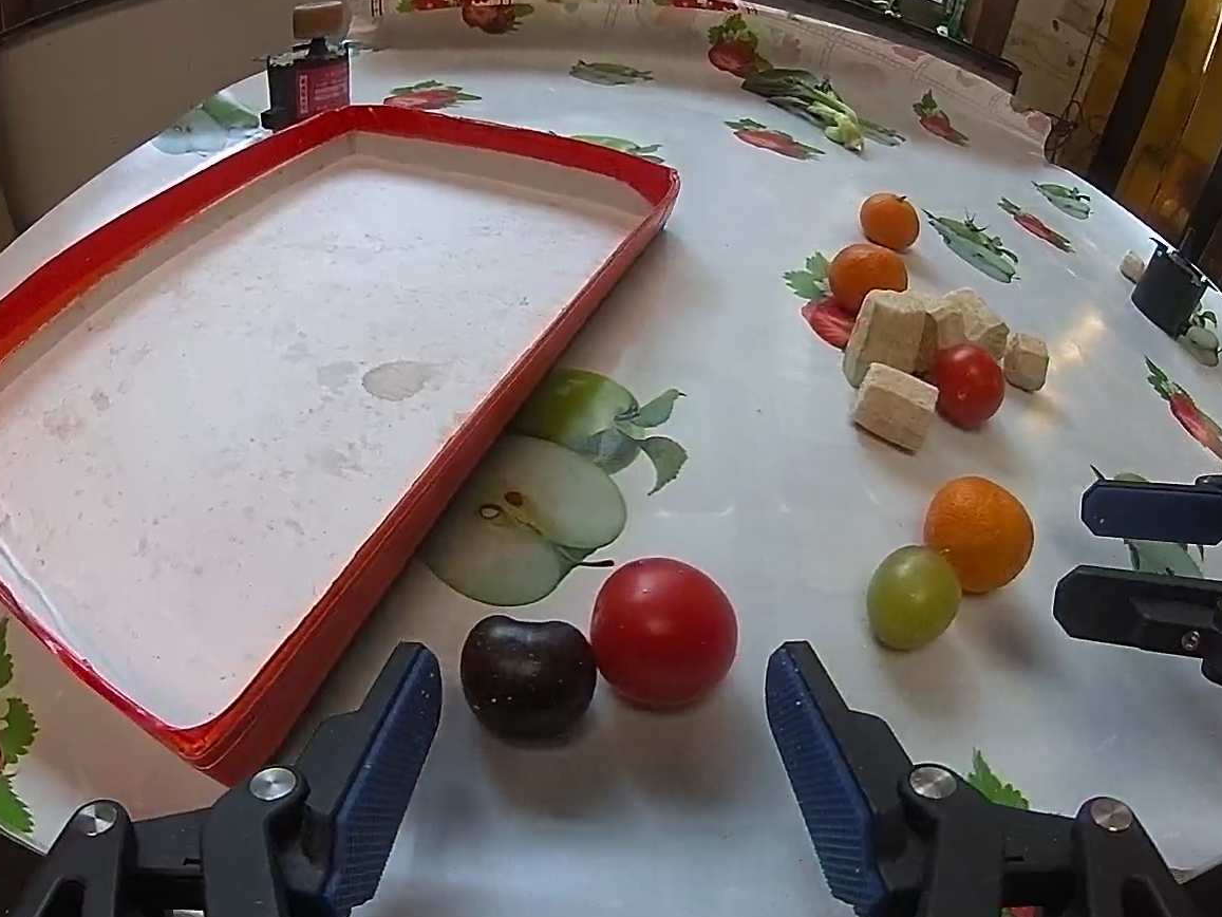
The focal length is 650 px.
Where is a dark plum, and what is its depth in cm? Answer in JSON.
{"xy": [526, 677], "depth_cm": 12.2}
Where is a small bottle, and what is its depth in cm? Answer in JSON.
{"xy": [307, 78], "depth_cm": 32.9}
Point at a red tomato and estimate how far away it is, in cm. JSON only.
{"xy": [663, 633], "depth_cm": 12.8}
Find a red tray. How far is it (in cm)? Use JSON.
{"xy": [522, 379], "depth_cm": 18.1}
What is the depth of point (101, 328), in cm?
20.1
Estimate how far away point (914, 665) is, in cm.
15.8
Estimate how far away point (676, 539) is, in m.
0.177
